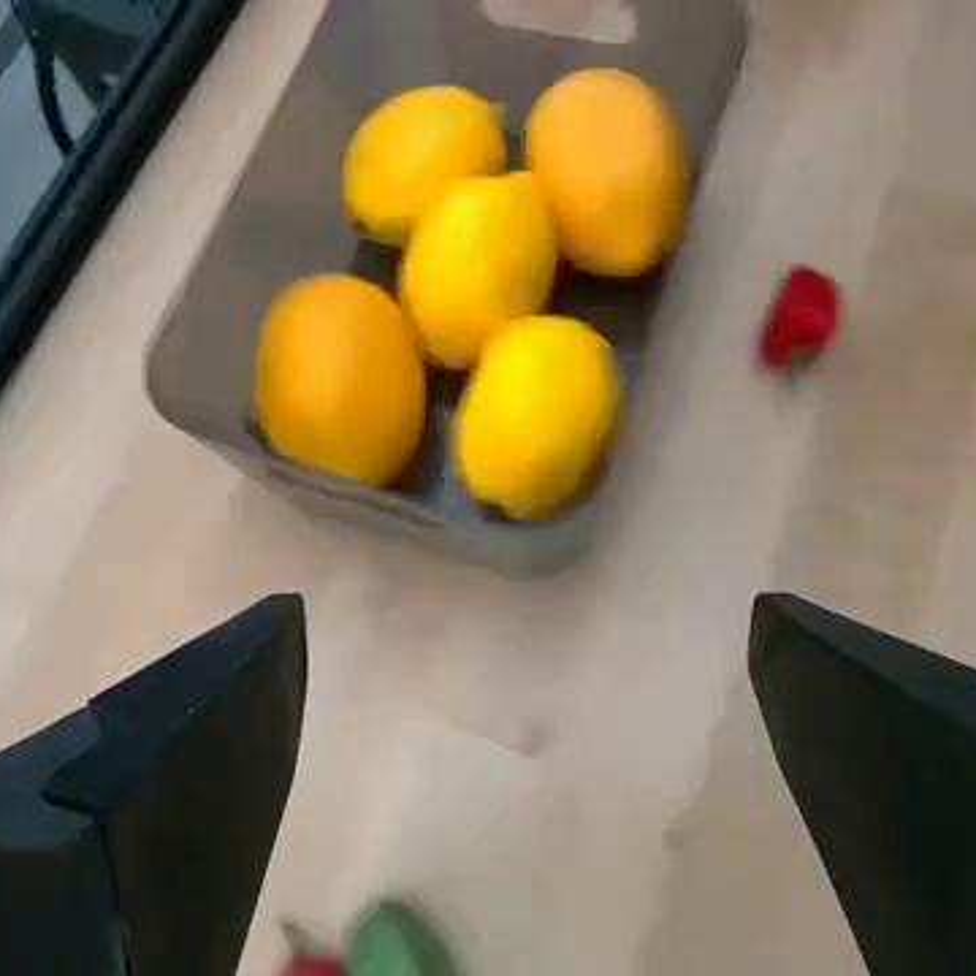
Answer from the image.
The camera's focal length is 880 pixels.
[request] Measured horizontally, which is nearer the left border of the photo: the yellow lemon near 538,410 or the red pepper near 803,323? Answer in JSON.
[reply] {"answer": "the yellow lemon"}
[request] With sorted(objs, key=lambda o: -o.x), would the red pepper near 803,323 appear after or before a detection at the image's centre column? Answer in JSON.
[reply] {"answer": "before"}
